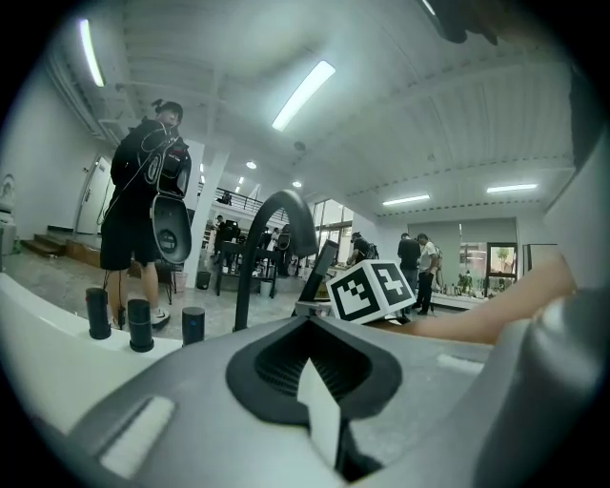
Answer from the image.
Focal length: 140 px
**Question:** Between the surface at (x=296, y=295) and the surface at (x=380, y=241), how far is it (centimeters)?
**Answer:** 372.4 centimeters

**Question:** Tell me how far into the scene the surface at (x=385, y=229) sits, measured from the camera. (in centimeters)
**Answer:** 488.6 centimeters

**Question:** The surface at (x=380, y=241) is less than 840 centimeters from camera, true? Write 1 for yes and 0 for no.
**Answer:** 1

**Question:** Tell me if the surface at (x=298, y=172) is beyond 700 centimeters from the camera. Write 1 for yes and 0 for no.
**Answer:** 0

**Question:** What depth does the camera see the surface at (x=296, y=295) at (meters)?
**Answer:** 3.062 meters

